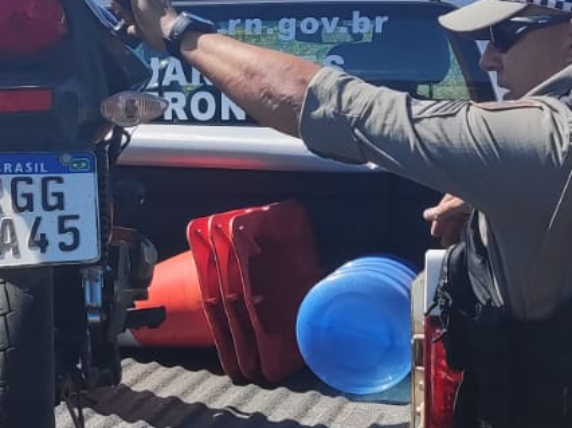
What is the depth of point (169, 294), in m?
4.633
